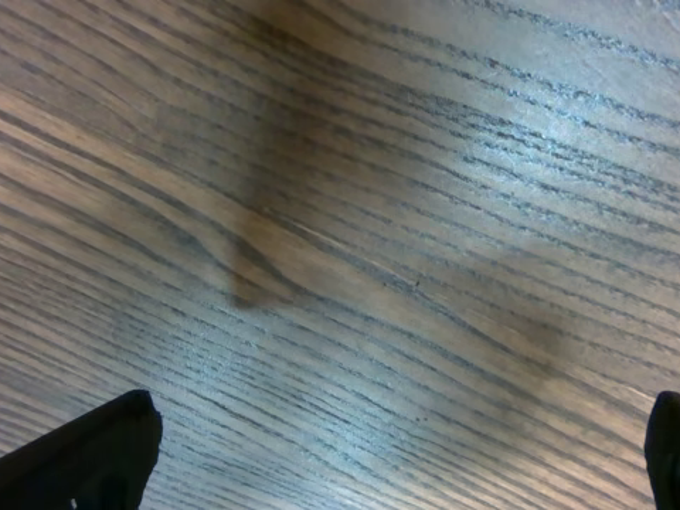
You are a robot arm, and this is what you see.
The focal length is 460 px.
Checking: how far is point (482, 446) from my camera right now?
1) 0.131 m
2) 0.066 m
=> 1
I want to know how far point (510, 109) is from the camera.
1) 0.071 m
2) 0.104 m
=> 2
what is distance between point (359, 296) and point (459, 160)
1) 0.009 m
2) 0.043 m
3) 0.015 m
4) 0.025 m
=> 2
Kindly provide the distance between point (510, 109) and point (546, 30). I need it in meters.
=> 0.018 m.
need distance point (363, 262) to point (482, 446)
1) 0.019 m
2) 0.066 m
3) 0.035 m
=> 2
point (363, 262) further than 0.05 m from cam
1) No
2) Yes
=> 2
